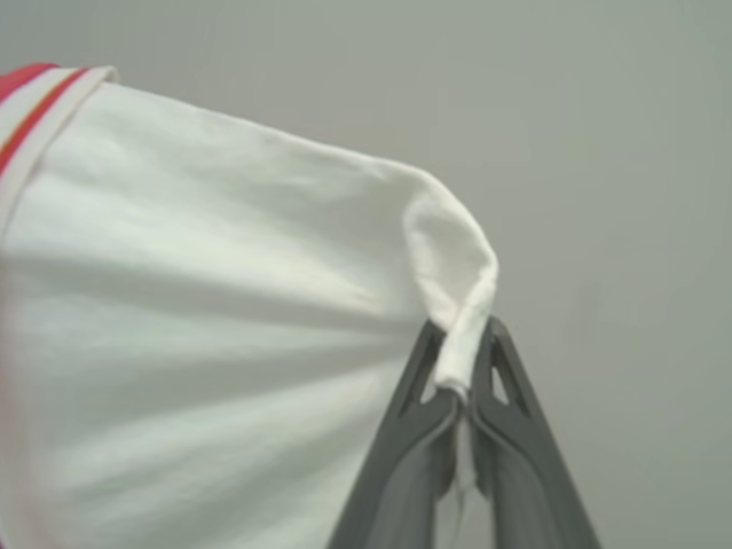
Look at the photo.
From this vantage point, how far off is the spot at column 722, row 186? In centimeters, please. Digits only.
26.7
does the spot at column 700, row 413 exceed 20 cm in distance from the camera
yep
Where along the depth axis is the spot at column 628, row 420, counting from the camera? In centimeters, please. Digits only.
30.8
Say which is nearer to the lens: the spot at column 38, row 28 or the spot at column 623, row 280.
spot at column 623, row 280
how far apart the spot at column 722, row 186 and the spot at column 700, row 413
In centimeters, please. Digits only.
12.8
